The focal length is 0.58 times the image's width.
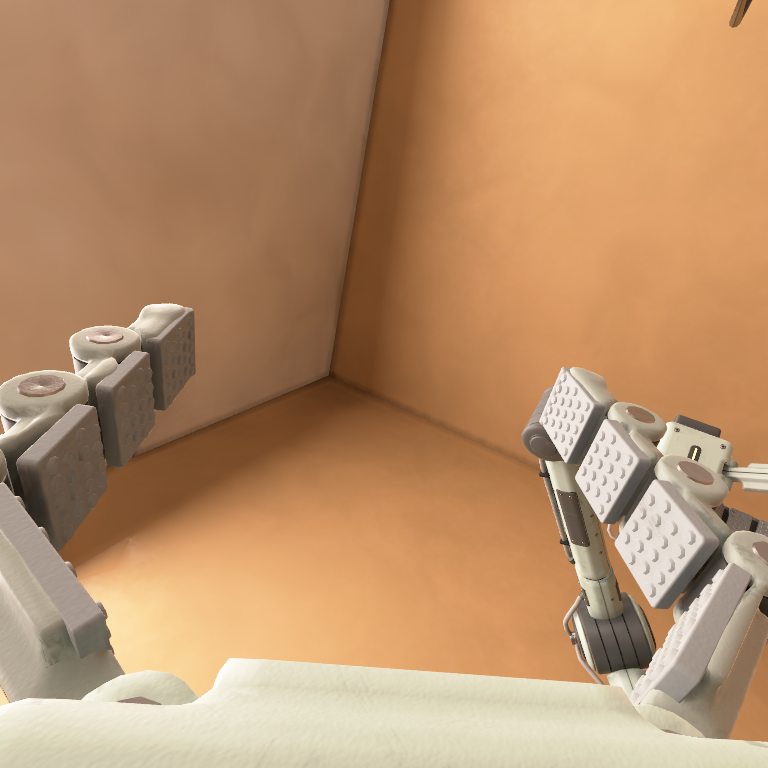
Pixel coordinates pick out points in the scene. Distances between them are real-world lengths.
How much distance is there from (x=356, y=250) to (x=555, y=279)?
1.070 meters

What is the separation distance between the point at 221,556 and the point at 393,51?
2290 mm

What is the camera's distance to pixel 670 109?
1.713 metres

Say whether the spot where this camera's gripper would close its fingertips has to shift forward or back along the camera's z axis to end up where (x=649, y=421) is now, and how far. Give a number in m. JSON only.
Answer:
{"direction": "back", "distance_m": 0.025}

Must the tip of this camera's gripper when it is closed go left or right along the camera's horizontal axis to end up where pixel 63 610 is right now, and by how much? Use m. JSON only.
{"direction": "left", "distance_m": 0.038}

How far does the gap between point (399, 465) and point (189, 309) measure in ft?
6.676

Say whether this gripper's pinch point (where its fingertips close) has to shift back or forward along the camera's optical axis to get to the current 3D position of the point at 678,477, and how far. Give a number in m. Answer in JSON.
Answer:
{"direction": "back", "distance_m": 0.045}

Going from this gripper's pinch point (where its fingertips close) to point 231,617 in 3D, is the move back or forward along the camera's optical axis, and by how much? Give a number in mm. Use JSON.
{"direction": "forward", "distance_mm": 1133}

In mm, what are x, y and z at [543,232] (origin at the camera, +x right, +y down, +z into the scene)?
(708, -673, 2042)

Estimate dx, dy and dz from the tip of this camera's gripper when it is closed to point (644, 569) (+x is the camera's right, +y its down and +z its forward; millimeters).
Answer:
(59, 46, -47)

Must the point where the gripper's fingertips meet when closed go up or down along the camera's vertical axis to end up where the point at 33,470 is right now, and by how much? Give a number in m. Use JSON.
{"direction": "down", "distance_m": 0.019}

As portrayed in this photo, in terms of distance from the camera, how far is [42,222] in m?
1.257

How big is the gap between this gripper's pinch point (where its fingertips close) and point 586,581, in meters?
0.530

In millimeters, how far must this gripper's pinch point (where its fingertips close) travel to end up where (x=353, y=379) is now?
2645

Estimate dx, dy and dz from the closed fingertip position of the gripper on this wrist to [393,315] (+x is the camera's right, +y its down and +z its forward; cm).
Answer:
(5.3, -37.2, 238.3)

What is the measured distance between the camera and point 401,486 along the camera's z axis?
1985mm

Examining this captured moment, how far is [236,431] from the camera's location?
211.5 cm

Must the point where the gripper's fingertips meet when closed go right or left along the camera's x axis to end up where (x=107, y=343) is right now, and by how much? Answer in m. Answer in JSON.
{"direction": "left", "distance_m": 0.064}

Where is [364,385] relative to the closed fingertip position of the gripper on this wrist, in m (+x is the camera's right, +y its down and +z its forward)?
(-0.116, 0.014, 2.609)

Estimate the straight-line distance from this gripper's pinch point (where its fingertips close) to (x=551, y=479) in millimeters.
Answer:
400
